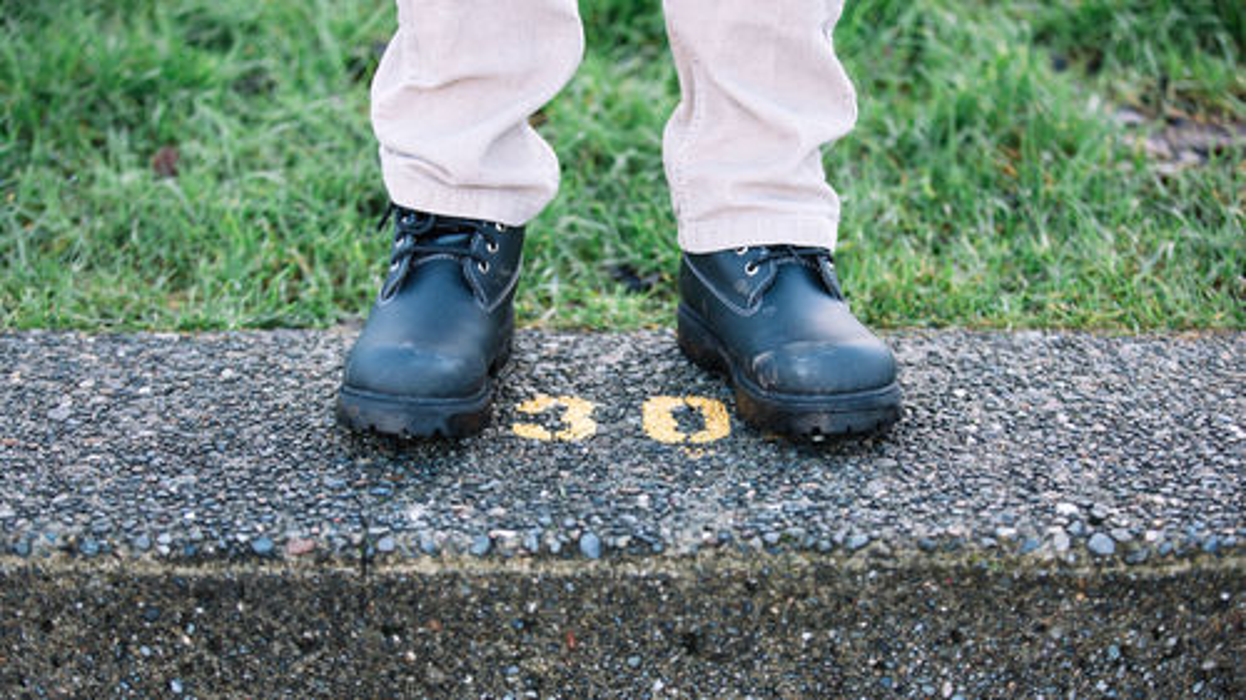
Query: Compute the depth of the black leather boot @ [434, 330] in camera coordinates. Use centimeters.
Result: 120.9 cm
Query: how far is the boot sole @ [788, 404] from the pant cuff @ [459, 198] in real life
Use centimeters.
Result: 28.1 cm
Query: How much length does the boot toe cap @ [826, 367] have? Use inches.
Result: 3.9 in
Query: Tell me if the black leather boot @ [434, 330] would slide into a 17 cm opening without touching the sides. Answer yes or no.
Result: yes
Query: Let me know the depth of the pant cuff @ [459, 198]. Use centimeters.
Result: 124.9 cm
